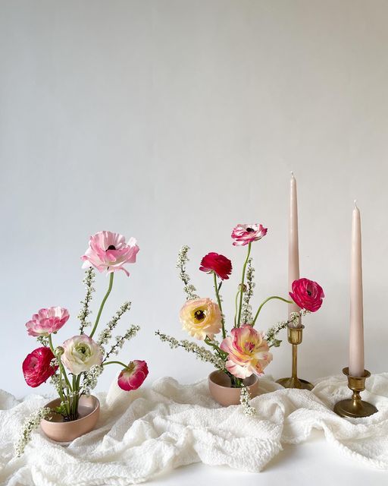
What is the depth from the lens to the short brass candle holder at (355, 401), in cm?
76.0
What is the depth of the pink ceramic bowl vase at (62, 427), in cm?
66.9
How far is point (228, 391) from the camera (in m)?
0.77
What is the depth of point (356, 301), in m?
0.74
